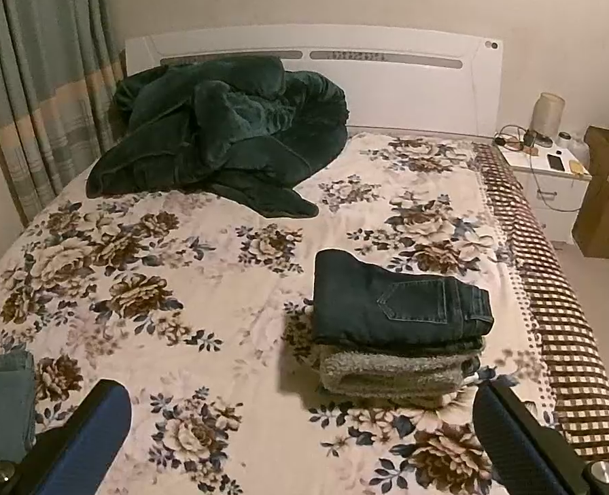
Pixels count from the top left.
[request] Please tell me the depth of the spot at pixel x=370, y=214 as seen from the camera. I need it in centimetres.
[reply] 129.1 centimetres, roughly.
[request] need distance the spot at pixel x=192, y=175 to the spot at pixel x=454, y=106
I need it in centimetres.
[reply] Looks like 122.4 centimetres.
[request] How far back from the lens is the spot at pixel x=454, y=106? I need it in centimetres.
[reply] Maybe 177.1 centimetres.
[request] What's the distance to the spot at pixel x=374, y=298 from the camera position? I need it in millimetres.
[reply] Depth: 751 millimetres.
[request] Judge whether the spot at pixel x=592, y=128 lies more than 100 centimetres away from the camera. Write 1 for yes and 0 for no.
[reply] 1
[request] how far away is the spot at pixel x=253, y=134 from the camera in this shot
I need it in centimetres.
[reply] It's roughly 137.9 centimetres from the lens.
